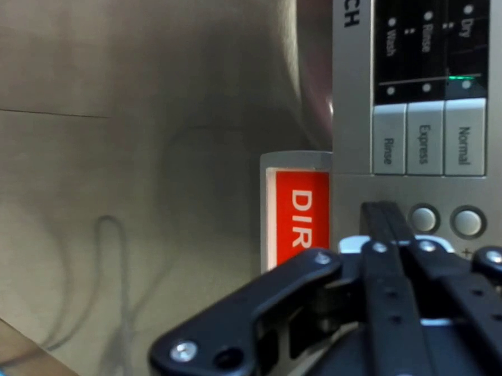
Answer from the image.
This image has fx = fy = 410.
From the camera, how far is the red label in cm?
22.5
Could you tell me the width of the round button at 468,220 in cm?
1.2
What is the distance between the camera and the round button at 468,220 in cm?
16.5
